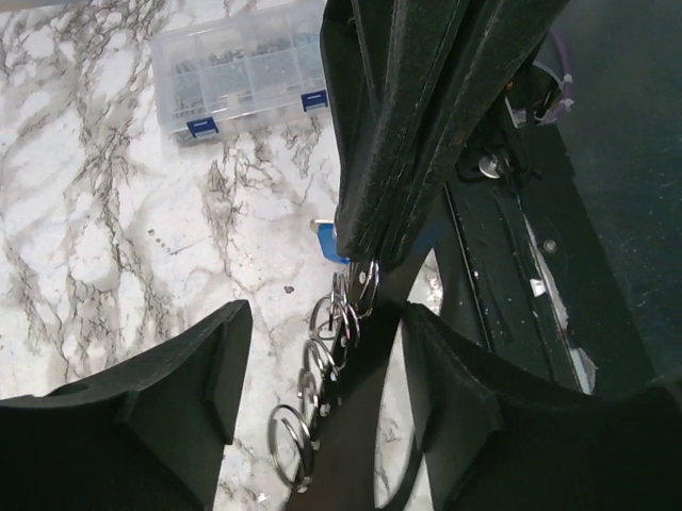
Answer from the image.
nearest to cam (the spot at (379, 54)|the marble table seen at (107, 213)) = the spot at (379, 54)
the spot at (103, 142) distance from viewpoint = 18.3 in
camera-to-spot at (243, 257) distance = 15.8 in
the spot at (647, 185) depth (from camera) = 16.0 in
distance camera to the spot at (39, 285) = 15.8 in
